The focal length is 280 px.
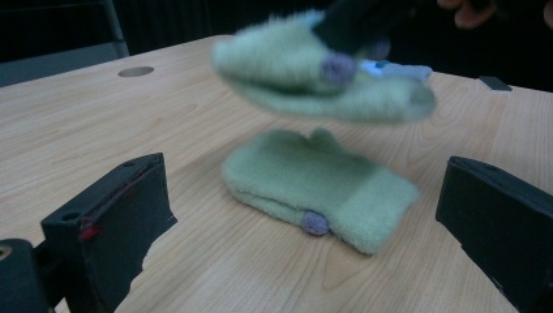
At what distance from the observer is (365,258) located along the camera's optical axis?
15.0 centimetres

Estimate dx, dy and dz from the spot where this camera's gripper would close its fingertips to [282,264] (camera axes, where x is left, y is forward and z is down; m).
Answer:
(0.007, 0.034, 0.049)

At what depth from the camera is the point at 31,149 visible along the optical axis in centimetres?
24.3

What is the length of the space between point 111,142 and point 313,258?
8.09 inches

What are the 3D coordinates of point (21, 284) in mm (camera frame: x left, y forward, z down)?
(44, 48, 22)

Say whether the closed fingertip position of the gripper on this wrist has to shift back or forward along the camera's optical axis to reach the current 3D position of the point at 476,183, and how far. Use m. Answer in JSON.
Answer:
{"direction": "back", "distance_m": 0.036}

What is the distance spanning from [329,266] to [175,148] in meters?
0.161

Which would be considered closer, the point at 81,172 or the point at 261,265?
the point at 261,265

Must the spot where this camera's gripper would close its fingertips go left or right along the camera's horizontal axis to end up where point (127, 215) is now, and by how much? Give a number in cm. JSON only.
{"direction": "left", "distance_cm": 4.7}

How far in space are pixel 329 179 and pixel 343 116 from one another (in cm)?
4.7

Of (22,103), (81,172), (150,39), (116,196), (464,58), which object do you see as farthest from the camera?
(150,39)

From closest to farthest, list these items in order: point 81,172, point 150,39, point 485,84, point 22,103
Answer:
point 81,172, point 22,103, point 485,84, point 150,39

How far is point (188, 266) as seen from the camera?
0.147 meters

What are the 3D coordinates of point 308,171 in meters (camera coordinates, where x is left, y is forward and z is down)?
(-0.020, 0.177, 0.009)

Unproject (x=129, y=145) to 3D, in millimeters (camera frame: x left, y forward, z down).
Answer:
(128, 246, -10)

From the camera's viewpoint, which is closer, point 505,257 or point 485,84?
point 505,257

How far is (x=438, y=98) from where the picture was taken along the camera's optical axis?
12.69 inches

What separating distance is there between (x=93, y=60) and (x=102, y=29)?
0.165m

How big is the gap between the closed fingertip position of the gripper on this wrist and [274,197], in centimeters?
5.9

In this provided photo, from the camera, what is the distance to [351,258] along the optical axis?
5.90 inches

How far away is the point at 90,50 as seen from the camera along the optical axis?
1.407 m

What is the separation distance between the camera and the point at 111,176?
75mm

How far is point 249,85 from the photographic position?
0.145 metres

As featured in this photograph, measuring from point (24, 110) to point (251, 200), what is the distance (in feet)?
1.000

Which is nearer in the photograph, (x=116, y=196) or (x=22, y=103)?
(x=116, y=196)

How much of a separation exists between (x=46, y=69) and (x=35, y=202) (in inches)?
57.75

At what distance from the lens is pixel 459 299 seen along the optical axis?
0.132 m
